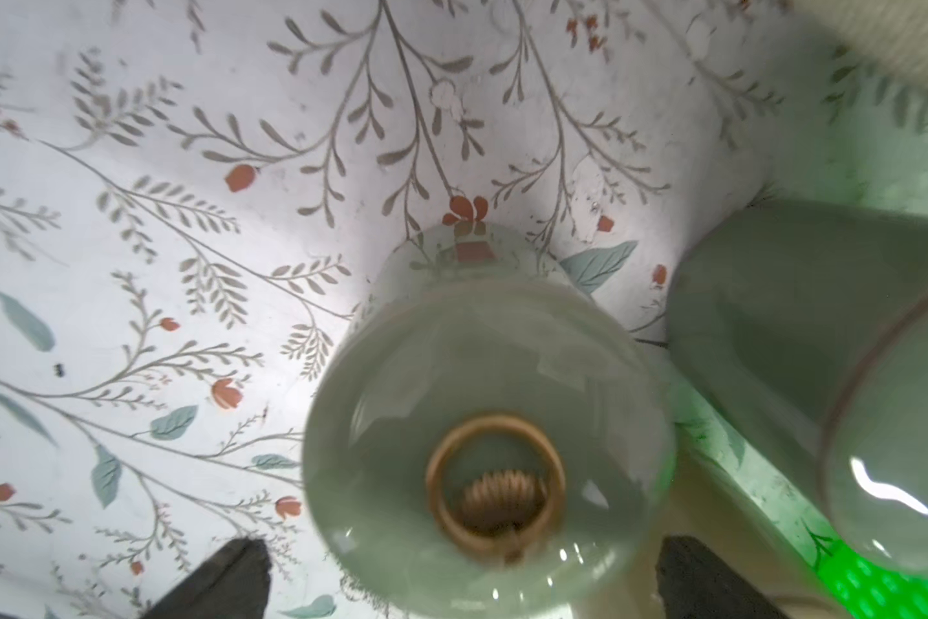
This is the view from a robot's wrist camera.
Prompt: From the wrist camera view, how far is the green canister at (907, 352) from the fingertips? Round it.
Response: 10 centimetres

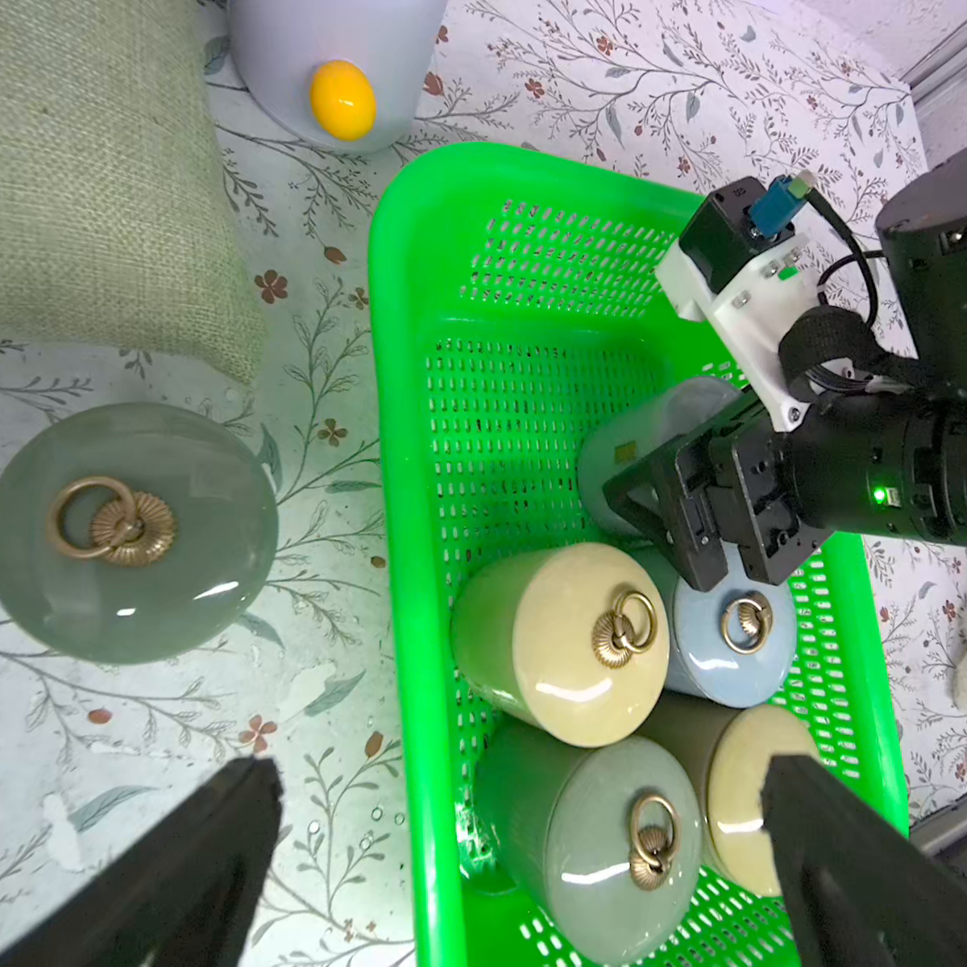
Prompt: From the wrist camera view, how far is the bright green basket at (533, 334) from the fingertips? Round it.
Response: 29 centimetres

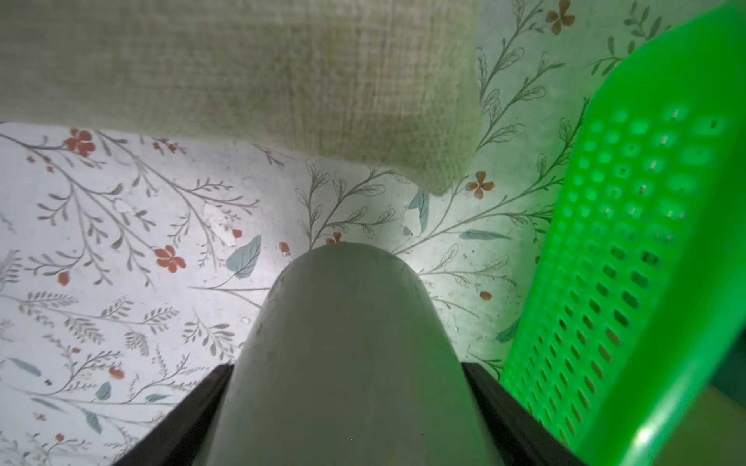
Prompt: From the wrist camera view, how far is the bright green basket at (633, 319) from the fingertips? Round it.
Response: 9 centimetres

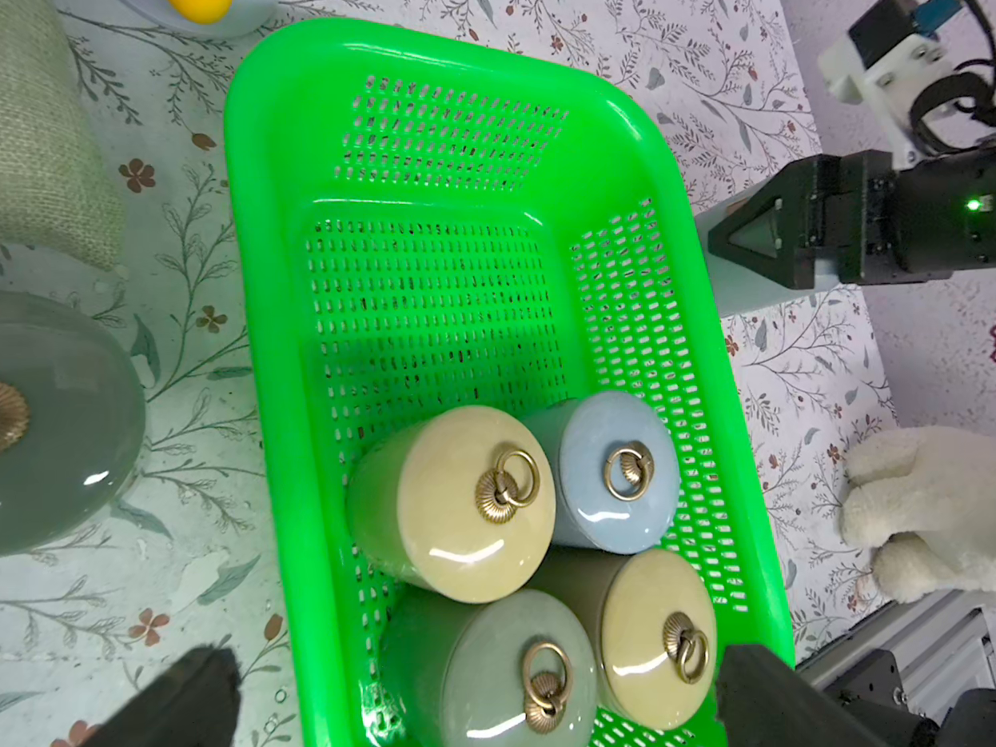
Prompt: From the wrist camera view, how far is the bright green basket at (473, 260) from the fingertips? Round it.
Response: 29 centimetres

